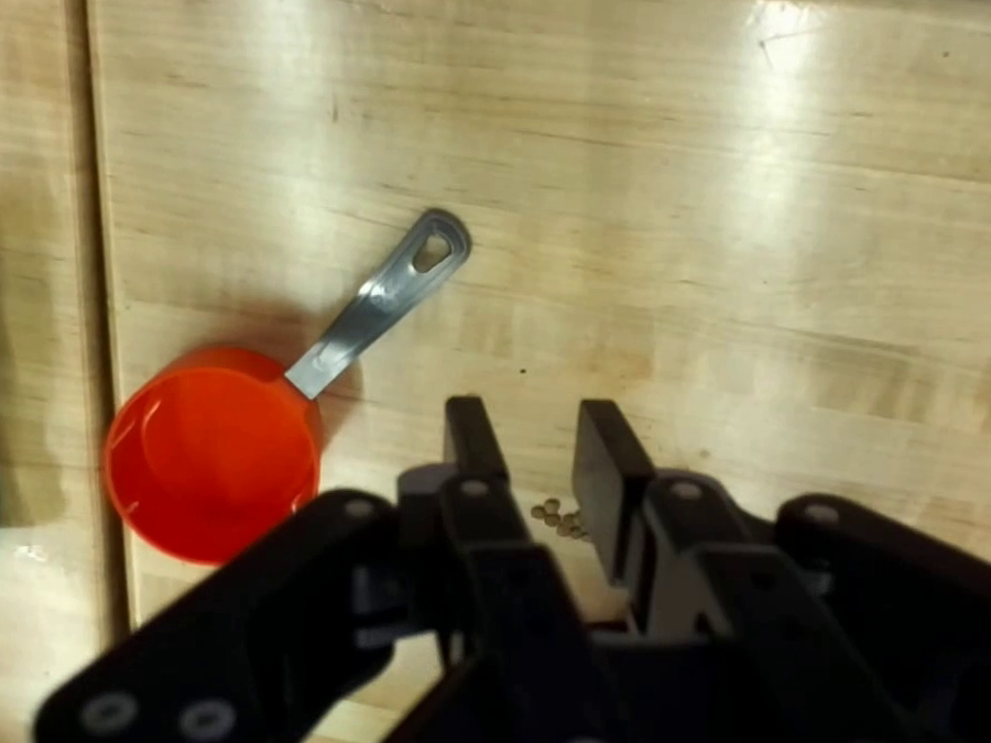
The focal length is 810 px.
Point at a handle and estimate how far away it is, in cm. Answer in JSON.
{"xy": [396, 285], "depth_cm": 26.0}
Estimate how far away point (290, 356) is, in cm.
29.8
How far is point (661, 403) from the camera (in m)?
0.28
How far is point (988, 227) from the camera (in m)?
0.24
